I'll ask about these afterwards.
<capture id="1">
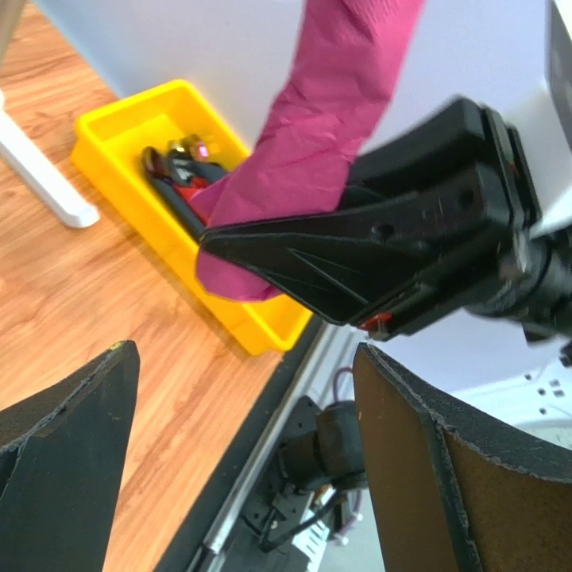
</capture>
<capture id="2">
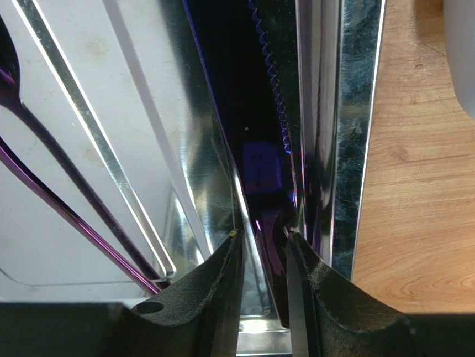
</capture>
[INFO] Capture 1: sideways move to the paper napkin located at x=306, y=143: 2.1 centimeters right
